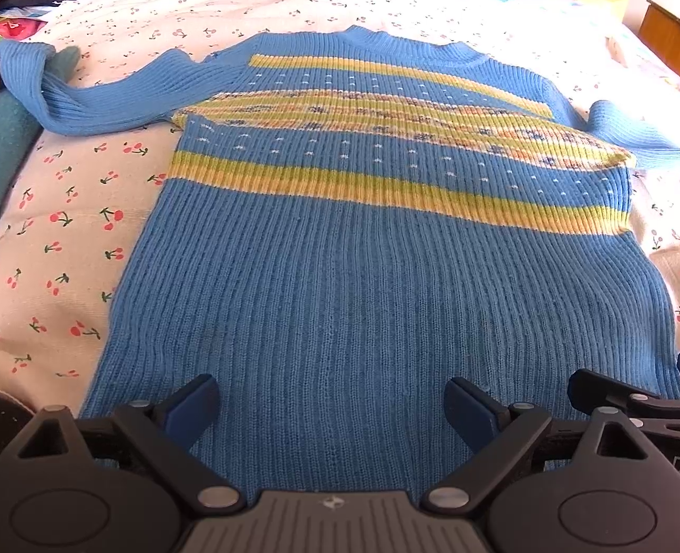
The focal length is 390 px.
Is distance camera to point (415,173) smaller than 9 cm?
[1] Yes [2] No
[2]
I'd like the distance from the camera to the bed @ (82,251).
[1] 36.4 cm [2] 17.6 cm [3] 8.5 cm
[2]
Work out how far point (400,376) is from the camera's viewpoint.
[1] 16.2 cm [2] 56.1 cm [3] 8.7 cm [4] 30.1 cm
[1]
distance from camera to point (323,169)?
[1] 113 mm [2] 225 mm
[2]
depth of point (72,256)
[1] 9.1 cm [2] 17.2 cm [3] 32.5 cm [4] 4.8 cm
[2]
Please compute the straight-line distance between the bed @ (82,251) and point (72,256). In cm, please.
0.6 cm
